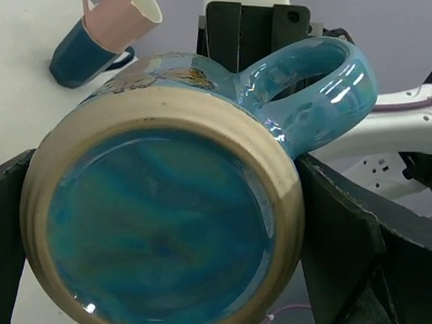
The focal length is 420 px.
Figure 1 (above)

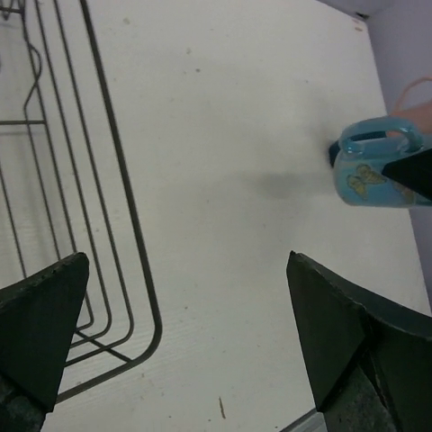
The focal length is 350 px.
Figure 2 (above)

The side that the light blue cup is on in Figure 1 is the left.
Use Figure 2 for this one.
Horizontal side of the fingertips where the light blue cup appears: right
